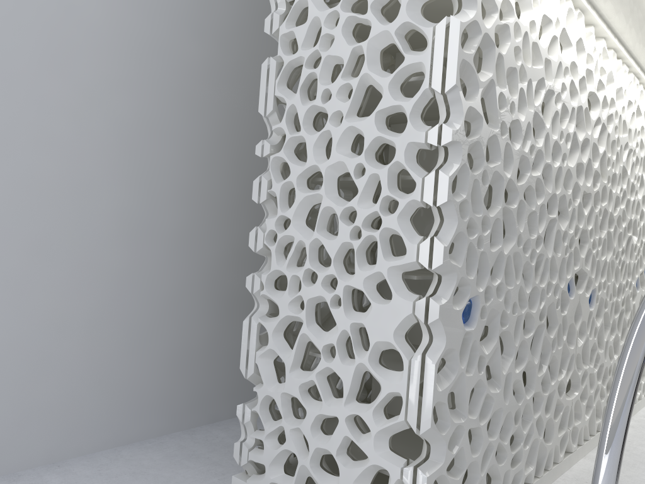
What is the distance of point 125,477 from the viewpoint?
3.35m

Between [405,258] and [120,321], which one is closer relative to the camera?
[405,258]

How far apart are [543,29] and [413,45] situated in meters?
0.78

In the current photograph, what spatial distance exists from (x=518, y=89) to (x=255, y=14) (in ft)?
8.04

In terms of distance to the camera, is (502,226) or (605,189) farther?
(605,189)

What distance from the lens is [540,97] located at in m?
3.21

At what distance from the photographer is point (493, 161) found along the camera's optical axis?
282 cm

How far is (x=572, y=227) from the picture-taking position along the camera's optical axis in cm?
378

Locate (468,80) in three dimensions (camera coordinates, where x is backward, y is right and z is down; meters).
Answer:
(-2.58, 0.68, -0.75)

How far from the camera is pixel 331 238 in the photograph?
286 cm

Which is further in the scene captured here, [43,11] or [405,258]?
[43,11]

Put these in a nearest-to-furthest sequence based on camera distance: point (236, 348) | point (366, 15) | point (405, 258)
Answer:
point (405, 258) → point (366, 15) → point (236, 348)

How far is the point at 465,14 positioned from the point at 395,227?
1005mm

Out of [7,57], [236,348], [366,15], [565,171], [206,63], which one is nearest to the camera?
[366,15]

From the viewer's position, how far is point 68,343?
11.5ft

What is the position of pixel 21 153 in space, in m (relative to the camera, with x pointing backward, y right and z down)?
(-3.23, -1.74, -0.51)

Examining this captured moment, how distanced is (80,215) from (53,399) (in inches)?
45.2

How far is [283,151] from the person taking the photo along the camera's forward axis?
3.09 meters

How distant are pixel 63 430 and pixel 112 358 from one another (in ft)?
1.70

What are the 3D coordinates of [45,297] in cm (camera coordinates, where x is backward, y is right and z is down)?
(-338, -167, 33)

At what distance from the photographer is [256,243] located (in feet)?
10.8

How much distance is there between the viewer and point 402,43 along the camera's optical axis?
8.62 feet

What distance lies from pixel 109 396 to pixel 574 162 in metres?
3.47
